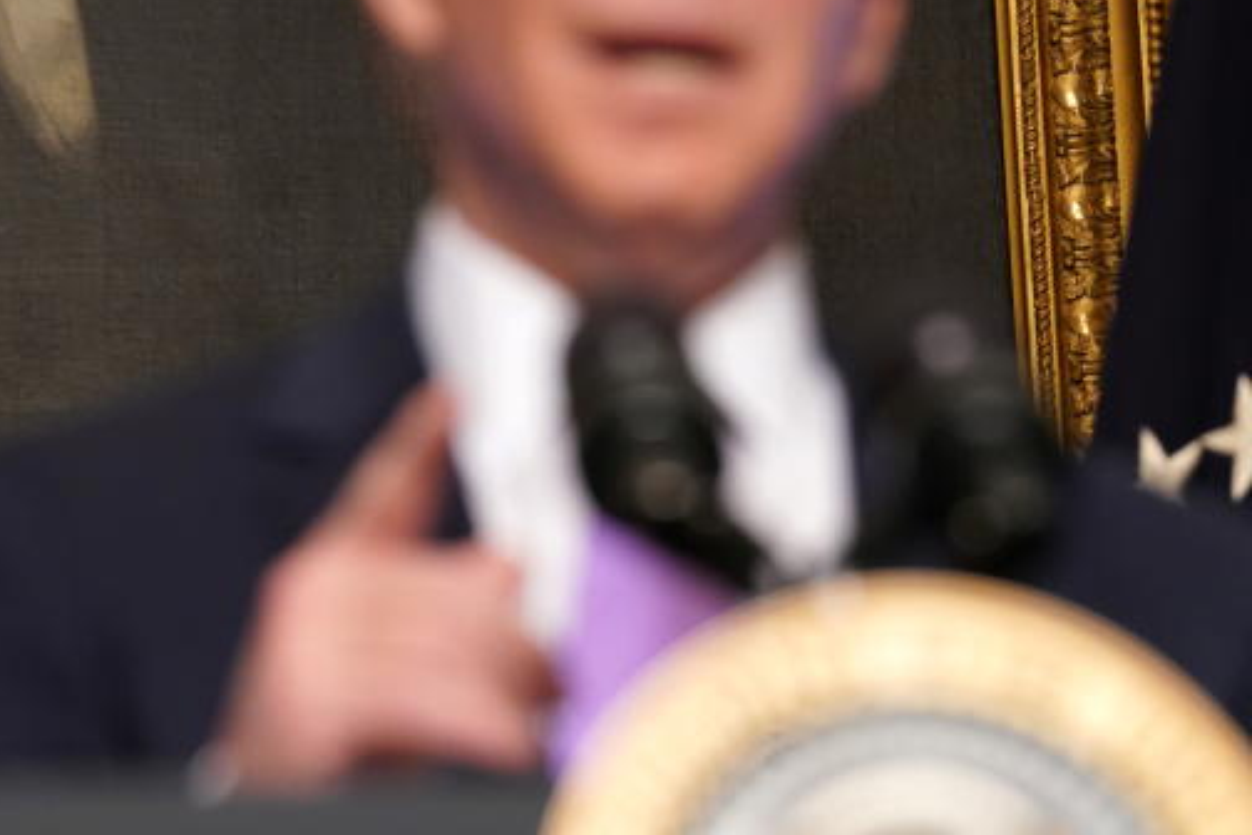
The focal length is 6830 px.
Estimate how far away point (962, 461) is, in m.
3.625
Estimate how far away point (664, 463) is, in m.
3.484
